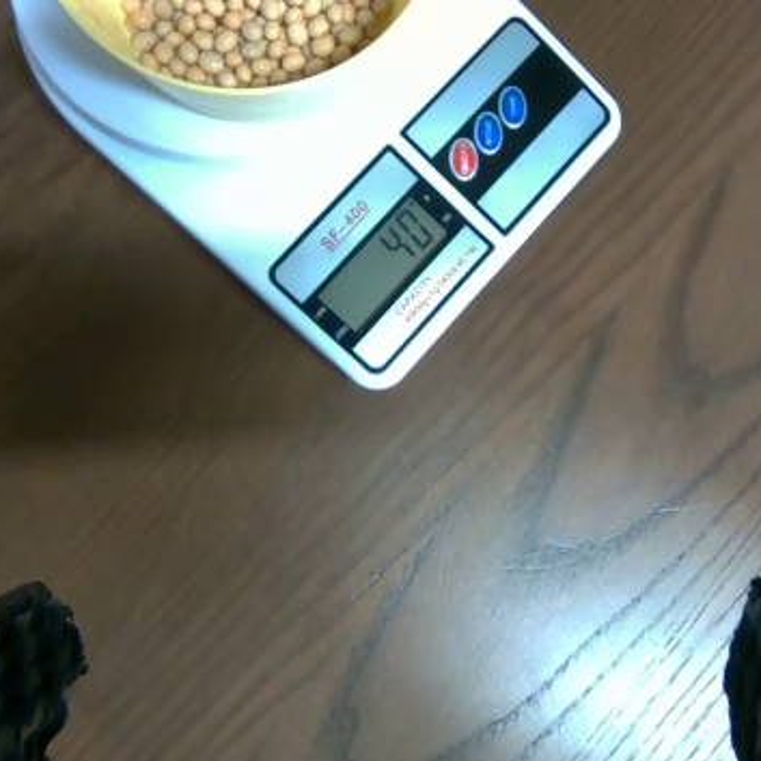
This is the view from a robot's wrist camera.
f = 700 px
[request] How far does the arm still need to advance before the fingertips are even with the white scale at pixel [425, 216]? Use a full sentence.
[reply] Moving straight along its axis, the tool tip reaches the level of the white scale at pixel [425, 216] after 19.5 cm.
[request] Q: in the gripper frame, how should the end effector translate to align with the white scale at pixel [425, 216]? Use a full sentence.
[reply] The lateral and vertical move bringing the gripper in line with the white scale at pixel [425, 216] is 0.6 cm right and 1.4 cm up.
